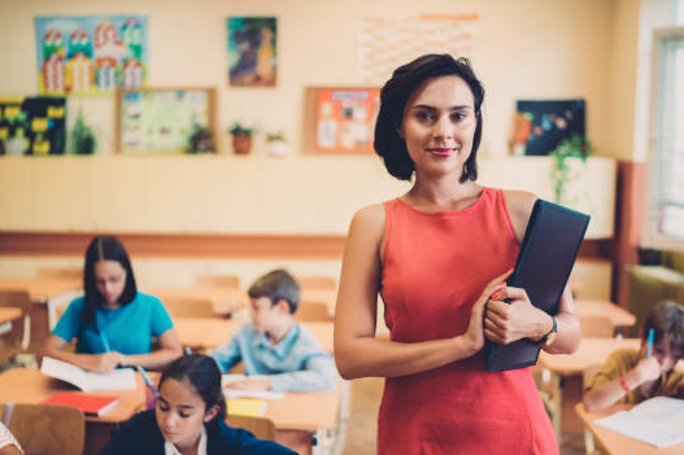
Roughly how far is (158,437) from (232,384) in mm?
737

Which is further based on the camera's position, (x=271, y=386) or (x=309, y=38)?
(x=309, y=38)

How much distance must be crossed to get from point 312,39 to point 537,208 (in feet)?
18.5

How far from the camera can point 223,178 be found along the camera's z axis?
6.00 metres

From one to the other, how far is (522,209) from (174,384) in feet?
4.30

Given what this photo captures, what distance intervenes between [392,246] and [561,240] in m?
0.27

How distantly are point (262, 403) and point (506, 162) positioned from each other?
3.91 metres

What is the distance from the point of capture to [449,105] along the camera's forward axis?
1.03 m

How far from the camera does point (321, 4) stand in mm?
6226

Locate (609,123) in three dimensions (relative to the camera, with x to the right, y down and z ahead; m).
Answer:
(2.58, -1.00, 6.06)

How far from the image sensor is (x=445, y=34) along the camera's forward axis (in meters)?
6.16

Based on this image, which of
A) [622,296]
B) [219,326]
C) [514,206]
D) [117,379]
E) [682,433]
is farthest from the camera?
[622,296]

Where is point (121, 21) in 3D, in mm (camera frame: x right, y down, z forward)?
(-2212, -2069, 6368)

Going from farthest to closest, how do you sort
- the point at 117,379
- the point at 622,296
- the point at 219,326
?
1. the point at 622,296
2. the point at 219,326
3. the point at 117,379

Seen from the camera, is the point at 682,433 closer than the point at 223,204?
Yes

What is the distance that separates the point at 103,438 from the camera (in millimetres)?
2645

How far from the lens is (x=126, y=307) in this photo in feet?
9.80

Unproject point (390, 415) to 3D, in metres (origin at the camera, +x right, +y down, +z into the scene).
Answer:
(0.08, 0.33, 1.09)

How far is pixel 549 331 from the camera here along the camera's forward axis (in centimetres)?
102

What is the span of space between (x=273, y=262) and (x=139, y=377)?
3250 millimetres

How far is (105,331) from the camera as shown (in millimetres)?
2964

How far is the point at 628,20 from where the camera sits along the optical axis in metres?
5.65

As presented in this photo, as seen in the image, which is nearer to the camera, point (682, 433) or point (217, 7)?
point (682, 433)
